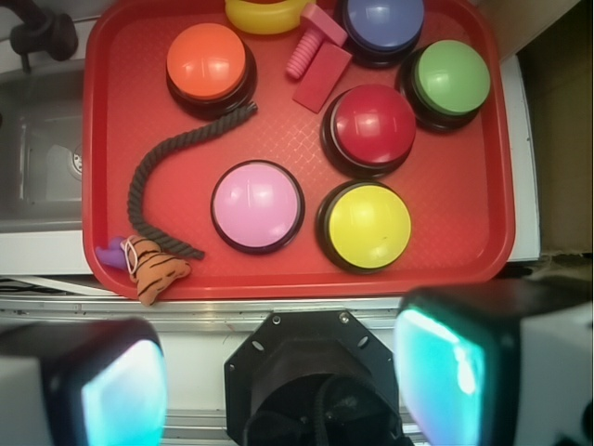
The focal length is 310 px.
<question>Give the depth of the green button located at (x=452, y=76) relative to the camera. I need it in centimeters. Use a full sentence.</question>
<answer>Seen from the camera, the green button located at (x=452, y=76) lies at a depth of 25.9 cm.</answer>
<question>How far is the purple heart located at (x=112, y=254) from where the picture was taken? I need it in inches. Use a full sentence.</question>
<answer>In this image, the depth of the purple heart located at (x=112, y=254) is roughly 10.3 in.</answer>
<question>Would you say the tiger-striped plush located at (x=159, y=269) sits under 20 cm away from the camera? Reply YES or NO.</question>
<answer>NO.</answer>
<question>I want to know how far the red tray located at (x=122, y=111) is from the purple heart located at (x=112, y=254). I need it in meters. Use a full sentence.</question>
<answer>A straight line from the red tray located at (x=122, y=111) to the purple heart located at (x=112, y=254) would be 0.141 m long.</answer>
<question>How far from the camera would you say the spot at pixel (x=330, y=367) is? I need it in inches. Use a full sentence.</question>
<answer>The camera is separated from the spot at pixel (x=330, y=367) by 8.2 in.</answer>
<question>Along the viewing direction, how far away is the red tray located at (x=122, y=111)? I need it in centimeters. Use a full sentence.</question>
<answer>The red tray located at (x=122, y=111) lies at roughly 29.3 cm from the camera.</answer>
